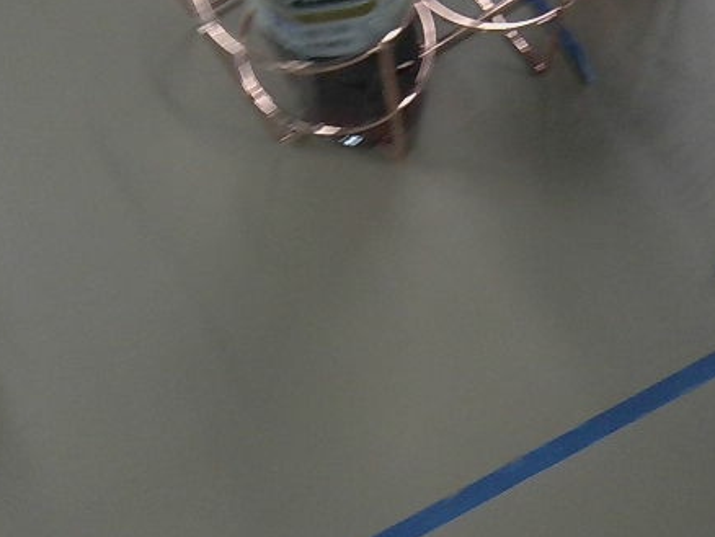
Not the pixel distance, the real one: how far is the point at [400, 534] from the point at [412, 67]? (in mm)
roughly 207mm

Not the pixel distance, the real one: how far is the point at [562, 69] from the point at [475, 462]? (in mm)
roughly 198mm

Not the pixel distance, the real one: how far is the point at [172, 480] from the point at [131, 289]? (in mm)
roughly 94mm

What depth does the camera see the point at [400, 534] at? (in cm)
roughly 34.1cm

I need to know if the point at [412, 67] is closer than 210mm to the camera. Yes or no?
no

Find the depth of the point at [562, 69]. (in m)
roughly 0.377m

